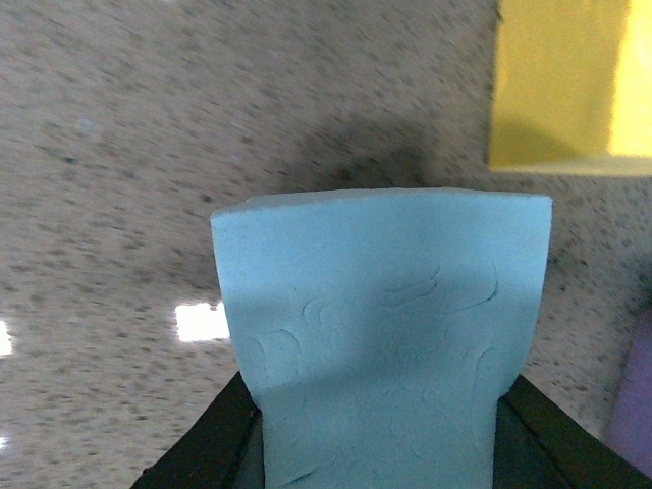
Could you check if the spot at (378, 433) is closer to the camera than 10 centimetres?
Yes
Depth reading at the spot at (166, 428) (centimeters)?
15.0 centimetres
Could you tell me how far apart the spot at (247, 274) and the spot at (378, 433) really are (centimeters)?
3.7 centimetres
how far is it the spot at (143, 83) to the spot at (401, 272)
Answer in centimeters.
11.2 centimetres
